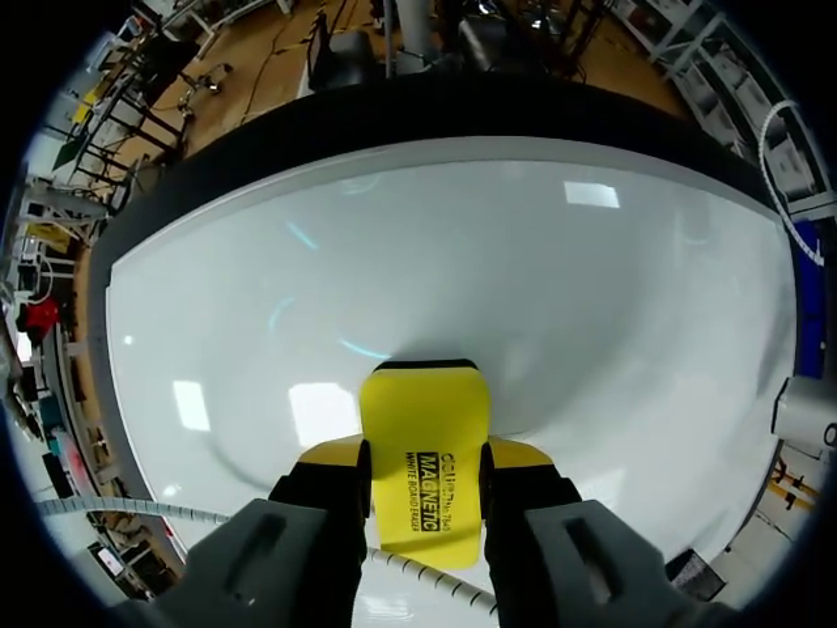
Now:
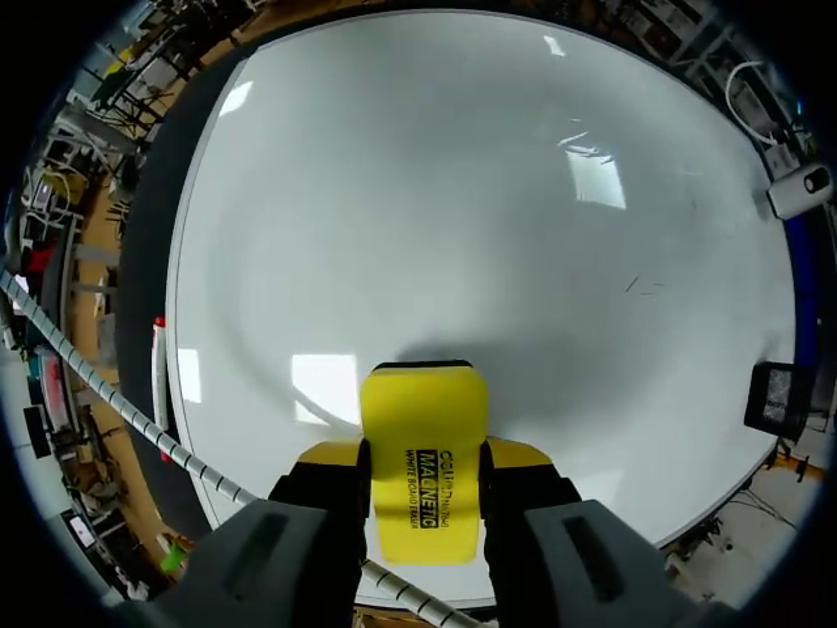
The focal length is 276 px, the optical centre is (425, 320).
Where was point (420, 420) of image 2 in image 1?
moved
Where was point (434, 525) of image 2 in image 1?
moved
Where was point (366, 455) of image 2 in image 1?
on the gripper
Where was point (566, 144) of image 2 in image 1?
hidden
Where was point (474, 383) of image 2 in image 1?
moved
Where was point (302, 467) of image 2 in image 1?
on the gripper
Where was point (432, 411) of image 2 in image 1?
moved
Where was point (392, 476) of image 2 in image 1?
moved
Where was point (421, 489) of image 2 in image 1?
moved
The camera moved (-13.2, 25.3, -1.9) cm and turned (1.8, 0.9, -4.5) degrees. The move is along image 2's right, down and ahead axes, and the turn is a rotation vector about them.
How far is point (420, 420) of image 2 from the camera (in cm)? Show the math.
Same point in image 1: it moved, so can't triangulate
Depth ~ 9.3 cm
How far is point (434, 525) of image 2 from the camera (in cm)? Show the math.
Same point in image 1: it moved, so can't triangulate
Depth ~ 9.0 cm
